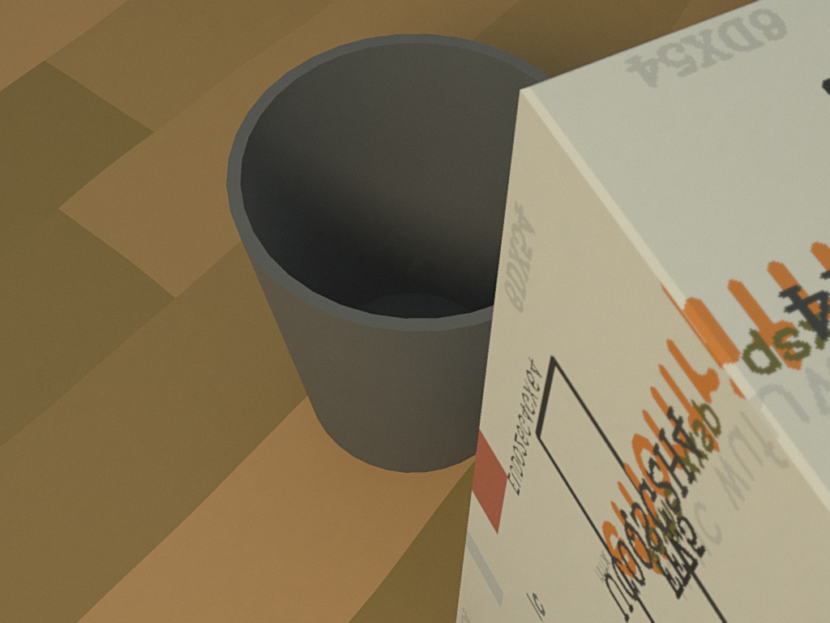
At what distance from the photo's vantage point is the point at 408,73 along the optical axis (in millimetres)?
299

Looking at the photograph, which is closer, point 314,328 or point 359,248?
point 314,328

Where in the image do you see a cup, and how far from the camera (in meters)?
(384,234), 0.338 meters

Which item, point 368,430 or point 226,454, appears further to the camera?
point 226,454

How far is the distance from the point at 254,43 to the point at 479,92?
141mm

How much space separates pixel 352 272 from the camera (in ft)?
1.128

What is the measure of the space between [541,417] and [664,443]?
39mm

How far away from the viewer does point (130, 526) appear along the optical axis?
1.058ft

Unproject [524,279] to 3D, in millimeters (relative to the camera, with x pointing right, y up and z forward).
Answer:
(15, 4, 169)

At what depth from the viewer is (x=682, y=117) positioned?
14.3cm

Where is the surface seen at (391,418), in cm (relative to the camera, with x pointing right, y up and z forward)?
(-0.5, -2.5, 29.6)

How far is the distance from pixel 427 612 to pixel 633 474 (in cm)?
16.3

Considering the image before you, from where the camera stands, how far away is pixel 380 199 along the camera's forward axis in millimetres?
328

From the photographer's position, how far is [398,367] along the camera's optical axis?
0.873 feet

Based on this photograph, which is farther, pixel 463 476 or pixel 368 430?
pixel 463 476

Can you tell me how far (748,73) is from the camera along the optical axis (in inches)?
5.79

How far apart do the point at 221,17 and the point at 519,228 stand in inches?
11.23

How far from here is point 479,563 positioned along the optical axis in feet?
0.842
